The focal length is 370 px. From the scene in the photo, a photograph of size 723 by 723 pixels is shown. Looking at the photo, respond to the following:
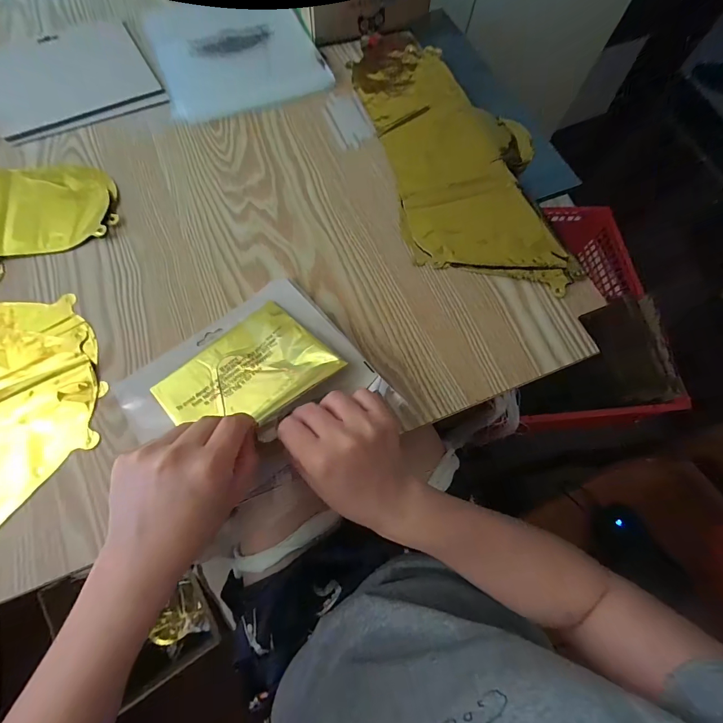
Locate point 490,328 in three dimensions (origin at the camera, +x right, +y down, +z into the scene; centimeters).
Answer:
(13.4, -3.4, 37.9)

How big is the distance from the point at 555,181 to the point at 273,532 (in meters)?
0.580

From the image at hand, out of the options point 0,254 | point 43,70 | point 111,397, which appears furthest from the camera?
point 43,70

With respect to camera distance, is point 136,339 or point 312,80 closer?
point 136,339

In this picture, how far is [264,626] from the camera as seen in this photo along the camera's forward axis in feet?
1.284

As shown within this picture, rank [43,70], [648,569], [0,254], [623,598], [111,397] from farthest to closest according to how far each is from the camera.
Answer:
[648,569], [43,70], [0,254], [111,397], [623,598]

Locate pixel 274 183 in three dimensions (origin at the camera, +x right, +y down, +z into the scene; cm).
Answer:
(-10.5, -21.6, 44.1)

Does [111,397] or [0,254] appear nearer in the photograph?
[111,397]

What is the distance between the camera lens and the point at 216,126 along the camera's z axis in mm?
472

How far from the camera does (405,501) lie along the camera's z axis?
271mm

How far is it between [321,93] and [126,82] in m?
0.263

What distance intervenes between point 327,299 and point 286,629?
1.178ft

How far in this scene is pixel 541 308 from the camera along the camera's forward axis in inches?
15.36

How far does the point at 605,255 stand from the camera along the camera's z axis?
81.8cm

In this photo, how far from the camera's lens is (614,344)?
70.7cm

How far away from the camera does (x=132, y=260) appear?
1.292 feet

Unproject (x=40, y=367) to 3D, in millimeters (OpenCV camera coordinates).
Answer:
(-306, 6, 348)

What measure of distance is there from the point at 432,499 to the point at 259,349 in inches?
7.78

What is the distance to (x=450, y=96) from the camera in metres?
0.522

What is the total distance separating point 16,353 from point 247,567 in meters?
0.325

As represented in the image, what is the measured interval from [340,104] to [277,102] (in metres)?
0.085

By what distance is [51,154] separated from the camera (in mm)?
441

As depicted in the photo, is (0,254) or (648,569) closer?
(0,254)
